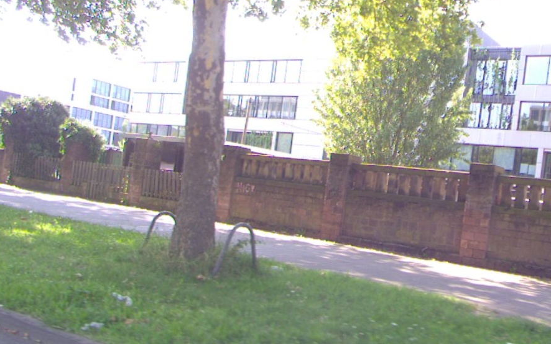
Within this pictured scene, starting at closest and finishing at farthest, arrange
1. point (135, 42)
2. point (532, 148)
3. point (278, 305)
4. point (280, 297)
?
point (278, 305)
point (280, 297)
point (135, 42)
point (532, 148)

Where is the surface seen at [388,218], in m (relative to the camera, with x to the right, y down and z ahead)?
(3.22, 1.28, 17.21)

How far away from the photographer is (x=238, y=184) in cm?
2144

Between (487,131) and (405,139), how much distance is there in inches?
778

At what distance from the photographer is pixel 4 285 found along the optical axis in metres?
7.21

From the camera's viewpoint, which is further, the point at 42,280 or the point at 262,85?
the point at 262,85

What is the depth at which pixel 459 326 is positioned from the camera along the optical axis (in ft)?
23.5

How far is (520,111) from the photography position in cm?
4931

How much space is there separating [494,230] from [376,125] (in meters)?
17.6

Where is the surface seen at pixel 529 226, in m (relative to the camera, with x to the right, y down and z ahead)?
(6.29, 1.29, 14.39)

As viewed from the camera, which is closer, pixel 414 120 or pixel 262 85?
pixel 414 120

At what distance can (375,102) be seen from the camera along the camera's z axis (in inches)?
1210

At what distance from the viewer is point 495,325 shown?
23.6 ft

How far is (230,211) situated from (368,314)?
15.1 m

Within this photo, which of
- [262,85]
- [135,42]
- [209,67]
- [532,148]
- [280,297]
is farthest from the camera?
[262,85]

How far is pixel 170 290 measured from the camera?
780 centimetres

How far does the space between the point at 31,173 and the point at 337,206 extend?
16.9m

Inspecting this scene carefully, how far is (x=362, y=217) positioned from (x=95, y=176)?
1306 cm

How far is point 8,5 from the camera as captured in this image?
24351 mm

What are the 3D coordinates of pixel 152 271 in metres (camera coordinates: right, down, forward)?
(-1.64, 1.33, 8.93)

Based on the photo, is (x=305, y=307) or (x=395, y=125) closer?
(x=305, y=307)

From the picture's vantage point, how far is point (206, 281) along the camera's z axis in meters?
8.57

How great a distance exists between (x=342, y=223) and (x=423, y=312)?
1039cm
